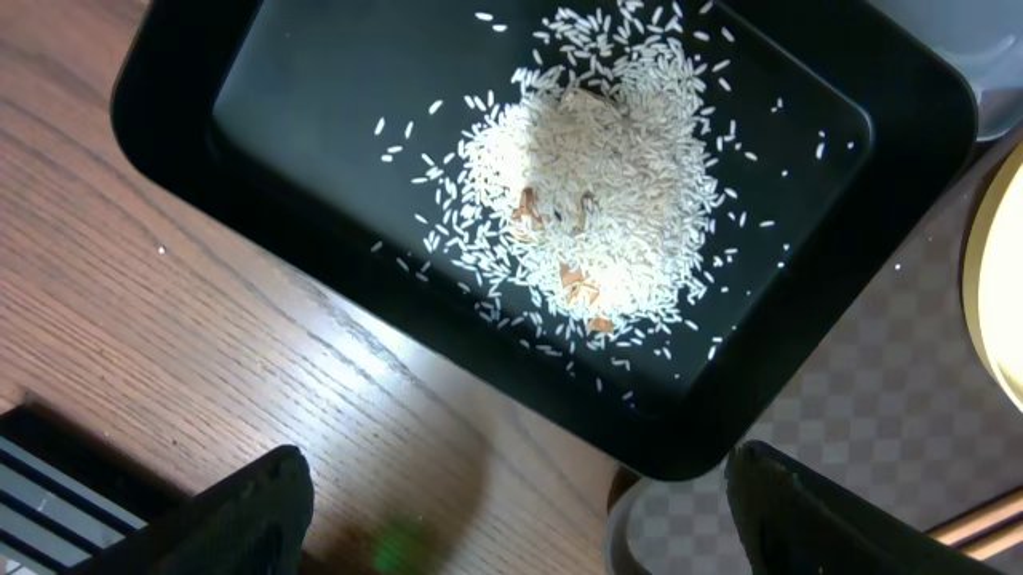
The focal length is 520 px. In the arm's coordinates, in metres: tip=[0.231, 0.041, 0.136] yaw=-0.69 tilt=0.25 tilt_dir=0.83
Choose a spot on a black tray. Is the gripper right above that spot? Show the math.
Black tray: at (192, 96)
Where the gripper would land: (509, 296)
Gap right in the picture ≈ -0.130 m
Gap up in the picture ≈ 0.085 m
Picture right, in the arm's axes = (cos(yaw), sin(yaw)) = (cos(-0.69), sin(-0.69)) = (0.771, -0.637)
Picture up, in the arm's axes = (-sin(yaw), cos(yaw)) = (0.637, 0.771)
Move = gap right × picture right + gap up × picture up = -0.130 × (0.771, -0.637) + 0.085 × (0.637, 0.771) = (-0.046, 0.148) m
New position = tip + move = (0.231, 0.041) + (-0.046, 0.148) = (0.185, 0.189) m
Distance to move = √((-0.046)² + 0.148²) = 0.155 m
Lined up (within 0.02 m)? 0.155 ≥ 0.02, so no
